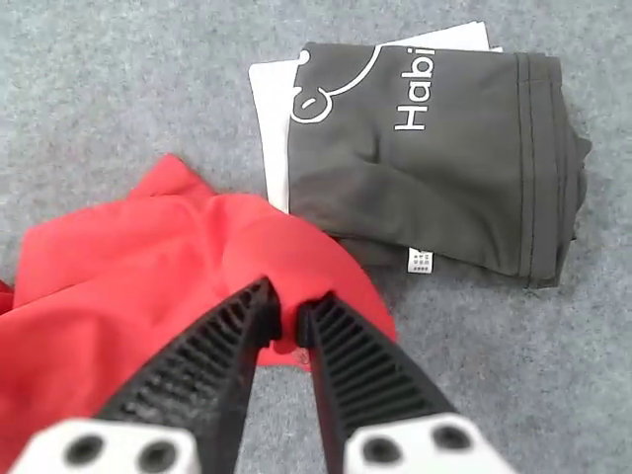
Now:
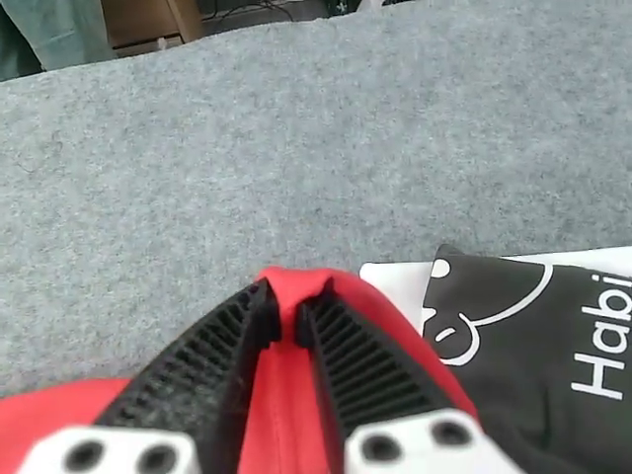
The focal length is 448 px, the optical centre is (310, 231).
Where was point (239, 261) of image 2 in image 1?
[155, 77]
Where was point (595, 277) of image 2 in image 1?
[410, 51]
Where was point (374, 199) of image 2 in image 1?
[260, 19]
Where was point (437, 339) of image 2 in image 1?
[303, 107]
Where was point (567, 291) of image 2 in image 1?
[391, 63]
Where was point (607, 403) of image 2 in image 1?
[415, 133]
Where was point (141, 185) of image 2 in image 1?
[63, 25]
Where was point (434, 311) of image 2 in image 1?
[300, 88]
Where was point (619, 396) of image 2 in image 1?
[422, 127]
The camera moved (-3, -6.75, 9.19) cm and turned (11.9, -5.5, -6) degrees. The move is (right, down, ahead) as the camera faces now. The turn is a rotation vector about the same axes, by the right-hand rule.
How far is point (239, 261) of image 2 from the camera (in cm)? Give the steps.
Same point in image 1: (155, 77)
Lens distortion: small
With the camera's turn undone = (155, 77) rotated by (-11.9, 5.5, 6) degrees = (219, 166)
Shift in y = 166 - 261 = -95 px
Pixels from centre = 166 - 231 = -65 px
Depth = (focal length * move down - pixels from centre * move ahead) / shift = (448 * (-6.75) - (-65) * 9.19) / (-95) = (-3024 - (-597.35)) / (-95) = -2426.65 / (-95) = 25.5 cm
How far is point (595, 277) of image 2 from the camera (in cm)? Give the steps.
Same point in image 1: (410, 51)
Lens distortion: small
With the camera's turn undone = (410, 51) rotated by (-11.9, 5.5, 6) degrees = (462, 162)
Shift in x = 462 - 595 = -133 px
Pixels from centre = 462 - 310 = 152 px
Depth = (focal length * move right - pixels from centre * move ahead) / shift = (448 * (-3) - 152 * 9.19) / (-133) = (-1344 - 1396.88) / (-133) = -2740.88 / (-133) = 20.6 cm
